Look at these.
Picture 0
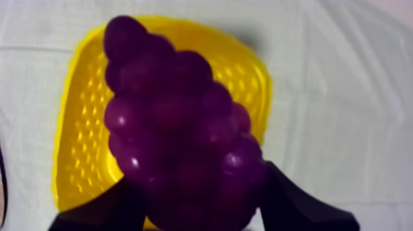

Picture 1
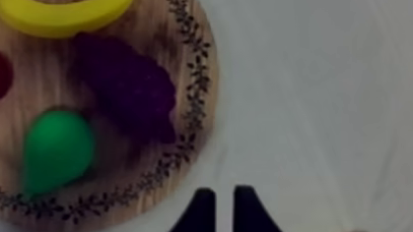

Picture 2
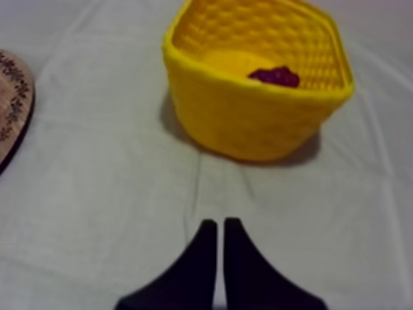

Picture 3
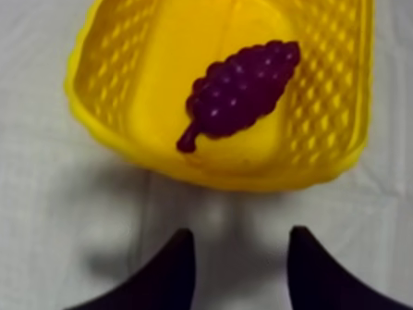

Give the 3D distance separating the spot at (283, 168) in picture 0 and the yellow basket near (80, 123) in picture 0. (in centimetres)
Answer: roughly 25.9 centimetres
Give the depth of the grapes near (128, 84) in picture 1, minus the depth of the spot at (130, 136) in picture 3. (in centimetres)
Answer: 5.6 centimetres
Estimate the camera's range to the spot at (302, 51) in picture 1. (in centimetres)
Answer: roughly 44.2 centimetres
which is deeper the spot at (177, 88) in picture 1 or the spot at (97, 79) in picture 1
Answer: the spot at (177, 88) in picture 1
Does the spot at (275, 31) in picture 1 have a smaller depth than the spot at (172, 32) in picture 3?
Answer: no
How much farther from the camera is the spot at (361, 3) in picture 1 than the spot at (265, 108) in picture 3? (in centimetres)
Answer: 21.3 centimetres
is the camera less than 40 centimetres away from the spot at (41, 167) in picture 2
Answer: yes
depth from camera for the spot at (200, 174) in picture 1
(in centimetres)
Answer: roughly 39.7 centimetres
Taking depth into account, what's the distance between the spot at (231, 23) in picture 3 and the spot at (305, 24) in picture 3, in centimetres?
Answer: roughly 6.8 centimetres
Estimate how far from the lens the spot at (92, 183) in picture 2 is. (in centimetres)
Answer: roughly 28.7 centimetres
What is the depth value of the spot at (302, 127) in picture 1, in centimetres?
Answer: roughly 43.6 centimetres
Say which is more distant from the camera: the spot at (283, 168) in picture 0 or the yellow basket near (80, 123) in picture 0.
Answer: the spot at (283, 168) in picture 0
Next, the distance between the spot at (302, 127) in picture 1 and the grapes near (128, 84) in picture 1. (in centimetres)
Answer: roughly 20.6 centimetres
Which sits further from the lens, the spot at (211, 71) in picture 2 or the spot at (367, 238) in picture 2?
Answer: the spot at (367, 238) in picture 2
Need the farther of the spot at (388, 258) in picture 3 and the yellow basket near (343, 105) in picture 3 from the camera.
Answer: the spot at (388, 258) in picture 3
